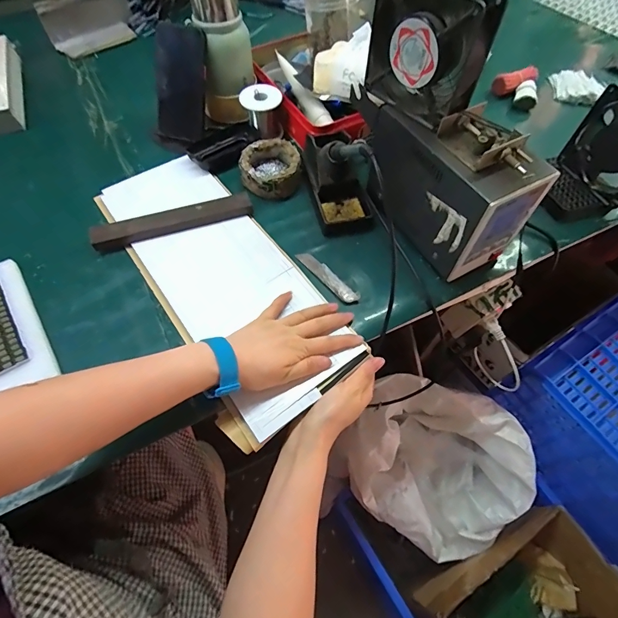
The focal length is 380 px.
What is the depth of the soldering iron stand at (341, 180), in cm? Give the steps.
Opposite edges: (333, 140), (343, 234)
Actual size ~ 13.2 cm
Size in pixels = sqrt((343 - 333)**2 + (234 - 140)**2) = 95 px
Distance = focal length * actual size / size in pixels = 380 * 13.2 / 95 = 52.8 cm
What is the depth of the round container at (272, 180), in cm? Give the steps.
Opposite edges: (239, 169), (302, 169)
Actual size ~ 9.2 cm
Size in pixels = 302 - 239 = 63 px
Distance = focal length * actual size / size in pixels = 380 * 9.2 / 63 = 55.5 cm
